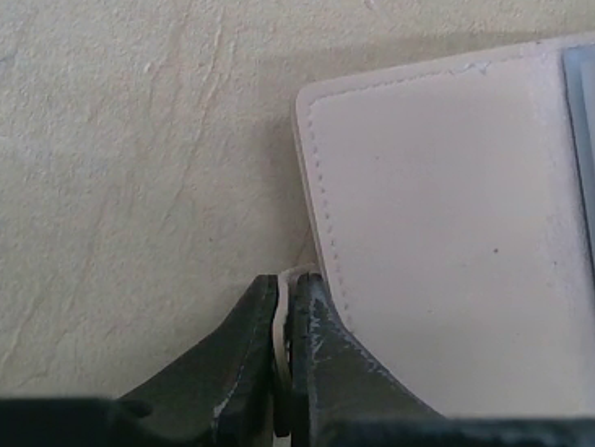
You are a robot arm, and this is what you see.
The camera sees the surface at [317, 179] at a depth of 141mm.
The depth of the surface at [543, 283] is 154mm.
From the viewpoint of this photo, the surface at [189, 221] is 150mm away.
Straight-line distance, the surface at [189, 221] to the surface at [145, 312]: 24mm.
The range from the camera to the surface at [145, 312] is 151mm.
